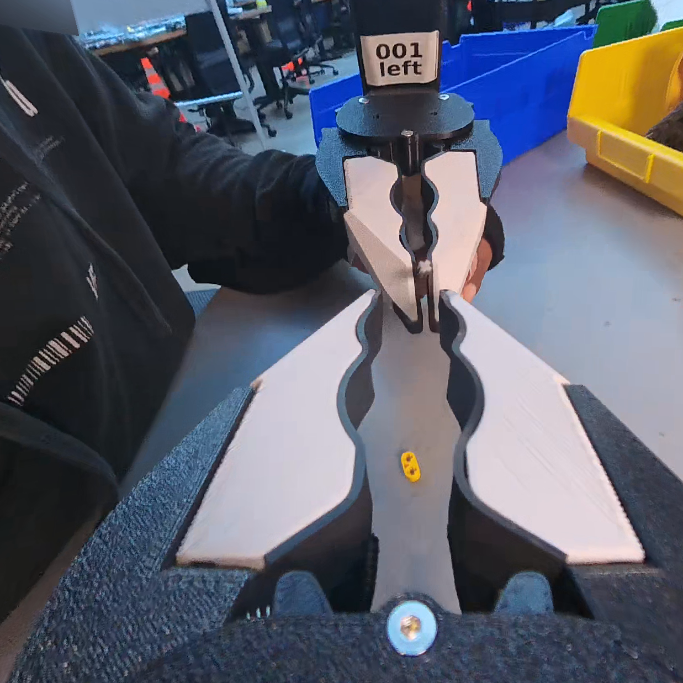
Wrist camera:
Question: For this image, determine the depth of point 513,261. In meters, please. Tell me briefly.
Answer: The camera is separated from point 513,261 by 0.338m.

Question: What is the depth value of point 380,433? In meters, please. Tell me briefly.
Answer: The distance between the lens and point 380,433 is 0.247m.

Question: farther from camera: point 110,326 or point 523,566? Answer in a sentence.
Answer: Between point 110,326 and point 523,566, the one lying at greater depth is point 110,326.

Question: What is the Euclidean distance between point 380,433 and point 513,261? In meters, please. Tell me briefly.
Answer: Point 380,433 and point 513,261 sit about 0.187m from each other.

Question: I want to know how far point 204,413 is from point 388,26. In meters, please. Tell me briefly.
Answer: The straight-line distance between point 204,413 and point 388,26 is 0.244m.

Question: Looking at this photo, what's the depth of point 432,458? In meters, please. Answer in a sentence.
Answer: From the look of it, point 432,458 is 0.224m from the camera.

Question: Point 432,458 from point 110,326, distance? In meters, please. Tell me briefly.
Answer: Taking depth into account, point 432,458 and point 110,326 are 0.204m apart.

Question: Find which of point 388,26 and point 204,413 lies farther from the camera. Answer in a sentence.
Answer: From the camera's viewpoint, the farther of point 388,26 and point 204,413 is point 204,413.

